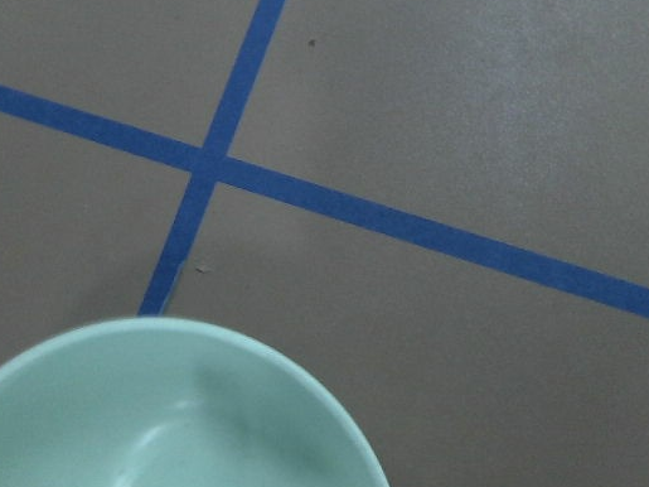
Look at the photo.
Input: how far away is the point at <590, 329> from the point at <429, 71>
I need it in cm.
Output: 11.1
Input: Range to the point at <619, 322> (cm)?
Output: 19.9
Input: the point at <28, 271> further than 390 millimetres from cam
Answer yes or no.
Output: no
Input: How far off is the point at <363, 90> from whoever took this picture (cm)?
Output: 22.1
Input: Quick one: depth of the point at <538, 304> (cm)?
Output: 20.2
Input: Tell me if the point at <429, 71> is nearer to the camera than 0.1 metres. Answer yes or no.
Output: no
